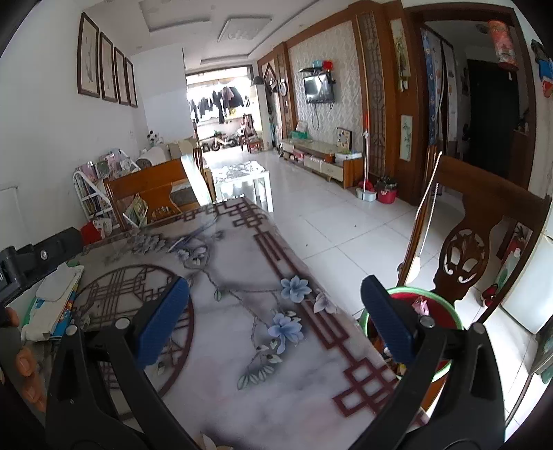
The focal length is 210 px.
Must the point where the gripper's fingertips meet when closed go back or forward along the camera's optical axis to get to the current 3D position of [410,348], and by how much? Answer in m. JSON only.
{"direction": "back", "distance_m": 0.072}

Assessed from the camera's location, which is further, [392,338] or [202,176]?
[202,176]

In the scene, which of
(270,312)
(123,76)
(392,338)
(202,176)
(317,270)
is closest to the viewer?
(392,338)

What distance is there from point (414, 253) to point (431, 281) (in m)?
0.916

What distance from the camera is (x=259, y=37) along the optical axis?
2.825 m

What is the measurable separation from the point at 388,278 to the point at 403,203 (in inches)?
46.70

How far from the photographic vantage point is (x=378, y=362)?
0.739ft

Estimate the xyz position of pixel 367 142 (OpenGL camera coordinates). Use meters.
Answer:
(0.977, 0.787, -2.006)

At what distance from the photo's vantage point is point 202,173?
0.744 m

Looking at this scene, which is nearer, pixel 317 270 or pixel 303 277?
pixel 303 277

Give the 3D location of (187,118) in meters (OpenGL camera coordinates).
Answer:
(-1.535, 1.727, -3.221)

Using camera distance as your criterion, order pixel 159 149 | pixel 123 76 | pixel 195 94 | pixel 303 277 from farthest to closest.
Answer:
1. pixel 195 94
2. pixel 159 149
3. pixel 123 76
4. pixel 303 277

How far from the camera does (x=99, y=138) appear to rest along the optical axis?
1154mm

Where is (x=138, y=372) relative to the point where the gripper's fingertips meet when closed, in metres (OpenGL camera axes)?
(-0.045, -0.013, 0.086)

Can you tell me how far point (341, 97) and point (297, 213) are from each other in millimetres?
1785

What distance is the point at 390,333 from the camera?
2.87 inches

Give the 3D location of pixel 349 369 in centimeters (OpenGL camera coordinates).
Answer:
(10.4, -21.2, -22.7)

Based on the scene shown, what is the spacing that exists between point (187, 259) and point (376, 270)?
127.9cm

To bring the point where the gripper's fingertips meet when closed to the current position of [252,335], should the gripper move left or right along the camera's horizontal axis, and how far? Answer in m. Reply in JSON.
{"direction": "left", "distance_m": 0.037}

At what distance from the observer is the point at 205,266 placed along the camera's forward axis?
0.466 meters

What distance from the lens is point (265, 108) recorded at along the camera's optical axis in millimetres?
4628

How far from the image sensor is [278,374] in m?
0.240

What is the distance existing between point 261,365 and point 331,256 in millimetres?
1358

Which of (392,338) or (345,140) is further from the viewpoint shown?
(345,140)

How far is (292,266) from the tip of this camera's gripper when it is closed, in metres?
0.316

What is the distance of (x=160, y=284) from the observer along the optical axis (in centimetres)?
42.2

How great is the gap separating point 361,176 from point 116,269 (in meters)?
2.651
